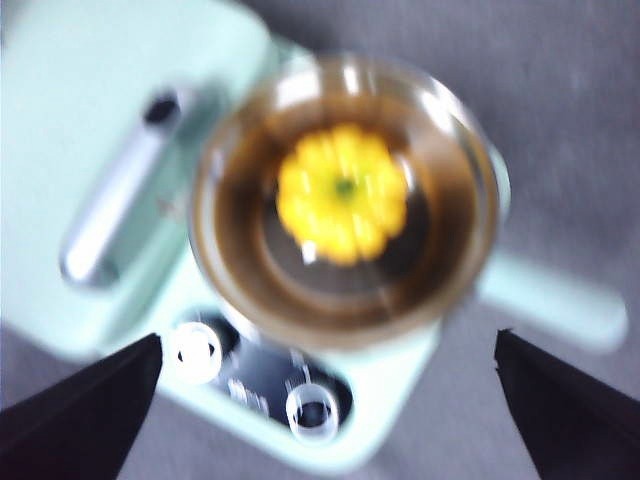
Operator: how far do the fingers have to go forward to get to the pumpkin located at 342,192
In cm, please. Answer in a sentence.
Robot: Along the tool axis, the pumpkin located at 342,192 sits beyond the tool tip by 14.7 cm.
